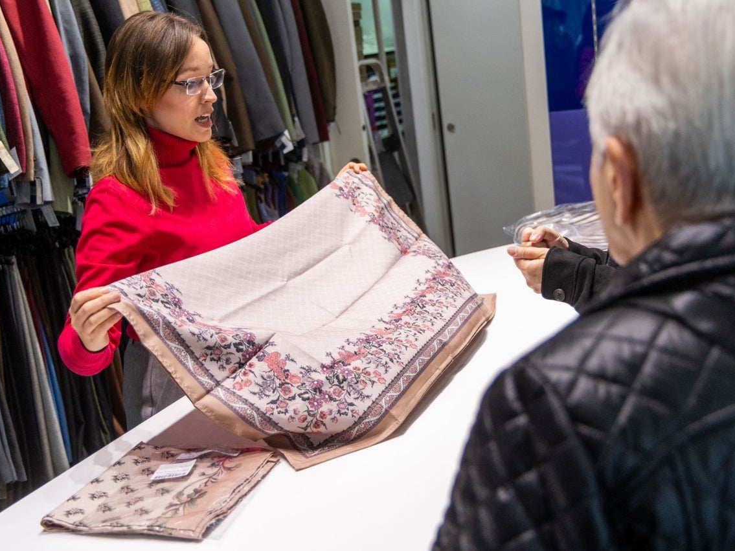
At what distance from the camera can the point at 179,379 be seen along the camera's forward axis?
4.22 feet

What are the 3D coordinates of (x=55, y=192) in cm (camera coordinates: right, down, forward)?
(-112, -30, 261)

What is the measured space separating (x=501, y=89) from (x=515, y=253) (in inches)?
136

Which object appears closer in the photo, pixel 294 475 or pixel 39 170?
pixel 294 475

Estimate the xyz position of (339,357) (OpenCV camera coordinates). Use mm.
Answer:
(-55, 159, 1404)

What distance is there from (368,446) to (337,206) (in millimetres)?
783

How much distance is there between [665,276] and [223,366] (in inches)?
36.4

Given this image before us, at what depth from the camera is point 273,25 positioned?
12.4 feet

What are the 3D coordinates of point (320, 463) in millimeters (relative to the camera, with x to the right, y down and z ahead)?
(-80, 324, 1254)

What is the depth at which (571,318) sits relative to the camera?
1694 millimetres

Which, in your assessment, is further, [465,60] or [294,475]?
[465,60]

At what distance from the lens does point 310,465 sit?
1.25 metres

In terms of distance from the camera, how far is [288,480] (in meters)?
1.22

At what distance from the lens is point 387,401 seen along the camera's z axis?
4.44 ft

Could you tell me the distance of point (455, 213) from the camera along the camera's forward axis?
17.5 feet

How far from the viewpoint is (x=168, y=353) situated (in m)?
1.30

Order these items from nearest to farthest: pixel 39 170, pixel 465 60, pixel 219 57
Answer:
pixel 39 170, pixel 219 57, pixel 465 60

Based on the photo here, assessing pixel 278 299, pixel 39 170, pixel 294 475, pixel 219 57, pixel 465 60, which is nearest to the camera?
pixel 294 475

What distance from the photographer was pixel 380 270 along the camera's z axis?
178cm

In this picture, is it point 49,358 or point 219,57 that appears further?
point 219,57

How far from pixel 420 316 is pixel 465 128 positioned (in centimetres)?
361

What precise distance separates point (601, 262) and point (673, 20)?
3.29 feet

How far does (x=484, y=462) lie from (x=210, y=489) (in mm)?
698
